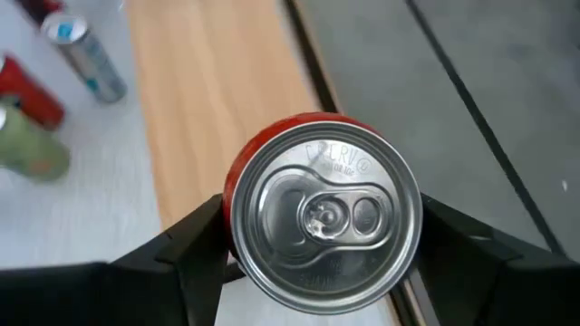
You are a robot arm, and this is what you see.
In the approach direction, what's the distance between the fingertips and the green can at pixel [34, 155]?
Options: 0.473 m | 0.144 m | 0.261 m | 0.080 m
0.261 m
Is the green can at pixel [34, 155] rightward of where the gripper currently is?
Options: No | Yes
No
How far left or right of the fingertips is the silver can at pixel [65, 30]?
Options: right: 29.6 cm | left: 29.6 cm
left: 29.6 cm
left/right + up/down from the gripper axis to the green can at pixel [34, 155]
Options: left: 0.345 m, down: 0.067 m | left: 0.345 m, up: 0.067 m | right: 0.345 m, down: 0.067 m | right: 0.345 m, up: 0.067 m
left: 0.345 m, down: 0.067 m
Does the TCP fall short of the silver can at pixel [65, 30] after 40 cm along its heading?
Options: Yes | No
No
